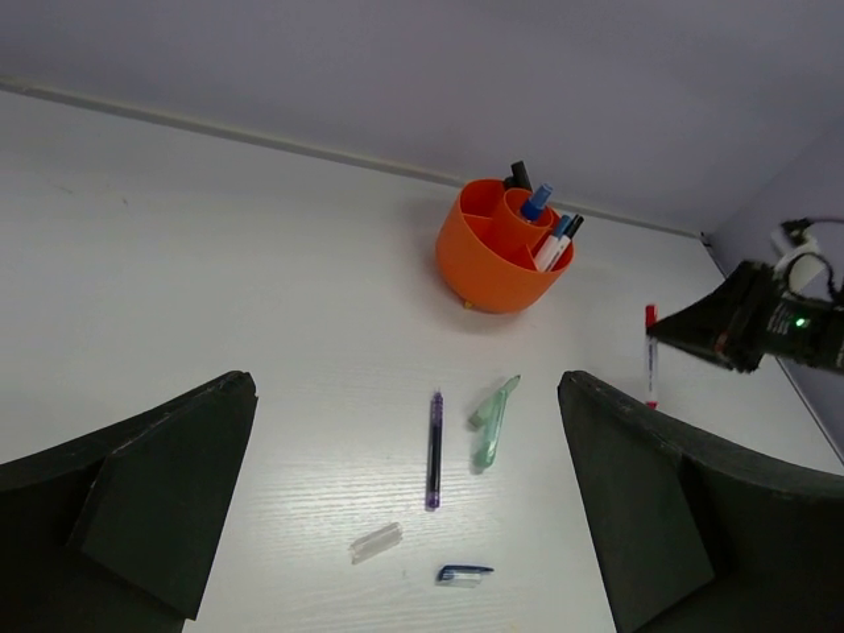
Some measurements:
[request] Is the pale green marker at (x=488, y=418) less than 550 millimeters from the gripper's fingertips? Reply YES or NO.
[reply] YES
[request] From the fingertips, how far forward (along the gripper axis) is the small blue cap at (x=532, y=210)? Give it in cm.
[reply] 35.8
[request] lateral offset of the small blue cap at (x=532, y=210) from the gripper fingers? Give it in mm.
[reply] right by 121
